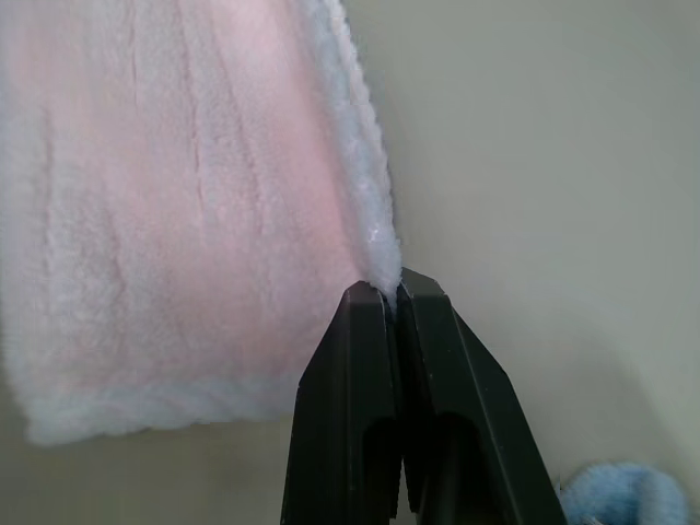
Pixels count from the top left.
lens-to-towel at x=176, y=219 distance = 10.9 centimetres.
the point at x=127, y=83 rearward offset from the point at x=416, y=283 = 4.2 centimetres.
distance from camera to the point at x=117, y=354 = 9.8 centimetres.
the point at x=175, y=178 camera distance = 11.3 centimetres.
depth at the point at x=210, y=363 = 9.9 centimetres.
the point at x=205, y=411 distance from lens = 9.7 centimetres.
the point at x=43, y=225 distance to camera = 10.3 centimetres.
